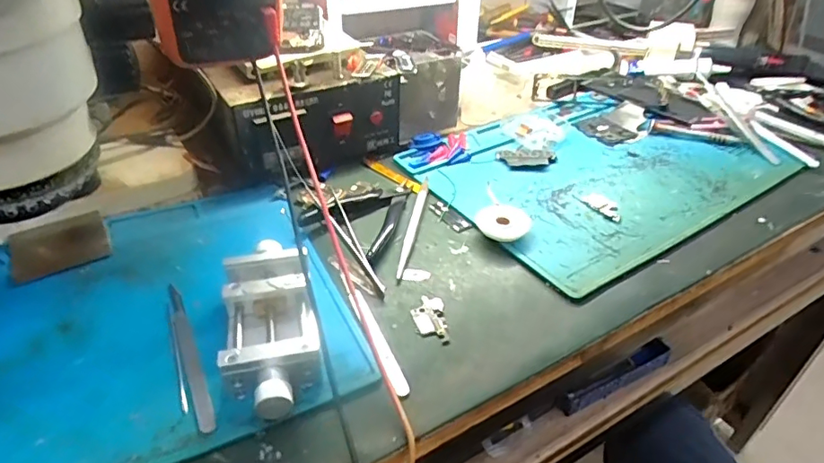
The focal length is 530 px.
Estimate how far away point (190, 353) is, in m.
0.334
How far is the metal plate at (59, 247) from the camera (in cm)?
41.9
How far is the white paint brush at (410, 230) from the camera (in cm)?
45.4
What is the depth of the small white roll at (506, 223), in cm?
44.9
